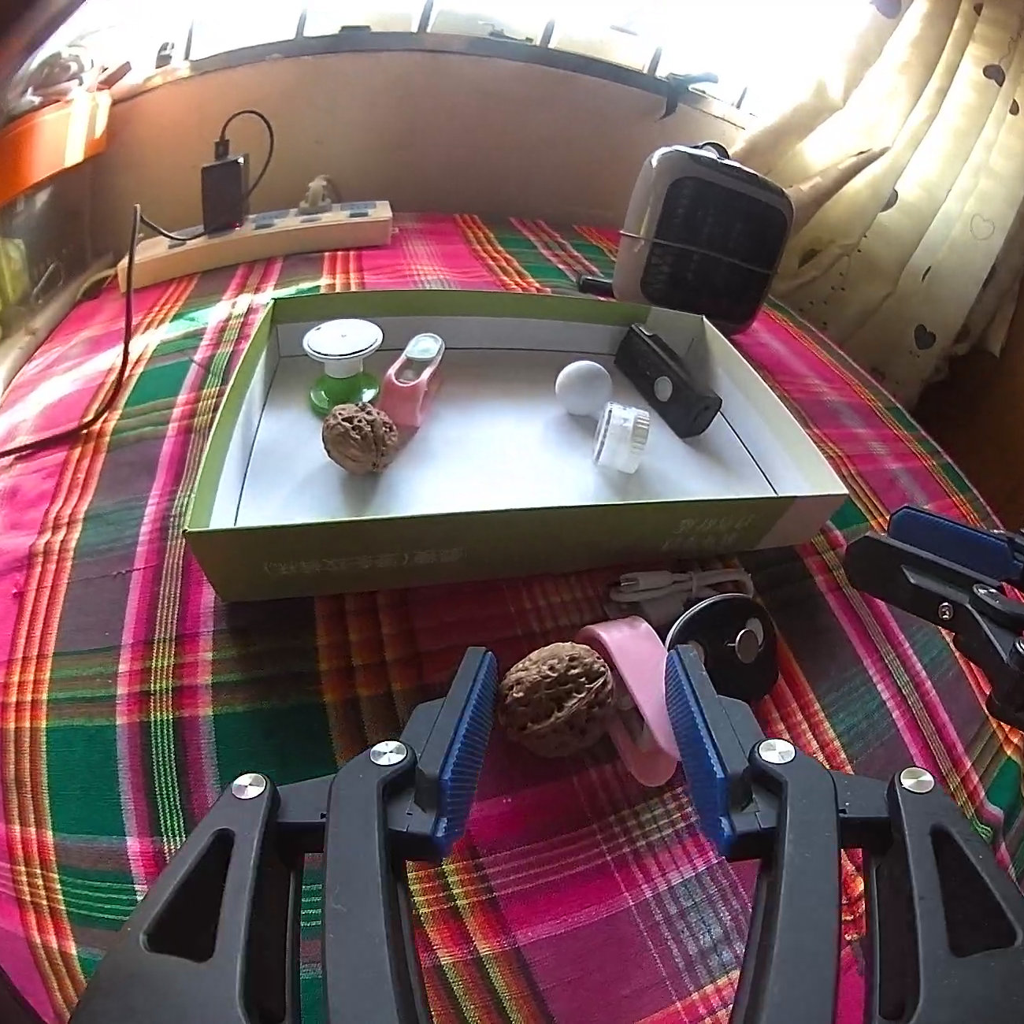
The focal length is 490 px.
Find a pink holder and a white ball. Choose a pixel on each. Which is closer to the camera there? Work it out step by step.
Pink holder: pixel (638, 709), depth ≈ 11.8 cm
White ball: pixel (583, 387), depth ≈ 21.2 cm
Depths: 11.8 < 21.2
Closer: pink holder
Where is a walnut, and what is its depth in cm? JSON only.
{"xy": [359, 438], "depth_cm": 15.3}
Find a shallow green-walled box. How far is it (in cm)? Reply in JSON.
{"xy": [453, 543], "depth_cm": 13.4}
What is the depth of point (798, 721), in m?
0.152
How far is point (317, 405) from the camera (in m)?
0.180
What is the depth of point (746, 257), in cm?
28.4
